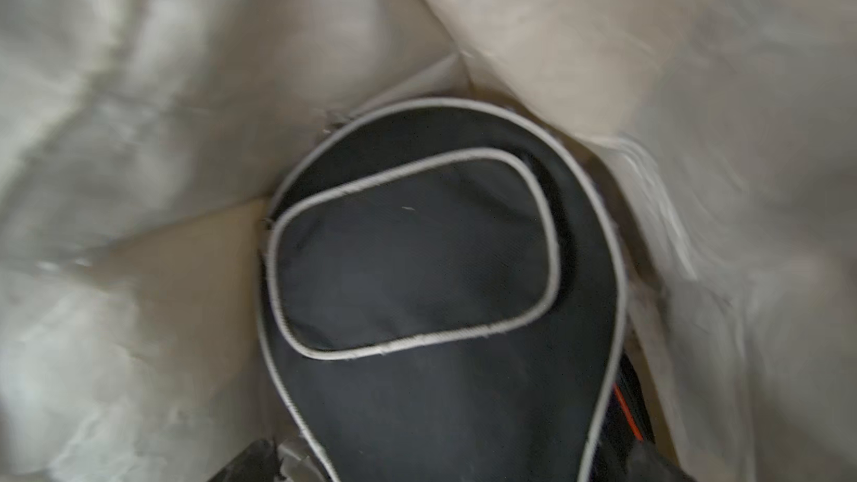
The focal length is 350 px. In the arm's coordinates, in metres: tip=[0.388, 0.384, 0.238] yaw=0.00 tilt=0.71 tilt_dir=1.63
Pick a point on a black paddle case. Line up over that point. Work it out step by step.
Black paddle case: at (433, 319)
Where the gripper would land: (458, 407)
Error right in the picture ≈ -0.012 m
Error up in the picture ≈ 0.039 m
Picture right, in the arm's axes = (cos(yaw), sin(yaw)) = (cos(0.00), sin(0.00)) = (1.000, 0.000)
Picture up, in the arm's axes = (-sin(yaw), cos(yaw)) = (0.000, 1.000)
Move = error right × picture right + error up × picture up = -0.012 × (1.000, 0.000) + 0.039 × (0.000, 1.000) = (-0.012, 0.039) m
Goal = tip + move = (0.388, 0.384) + (-0.012, 0.039) = (0.376, 0.423) m
Distance to move = √((-0.012)² + 0.039²) = 0.041 m
Lined up before moving (within 0.02 m)? 0.041 ≥ 0.02, so no
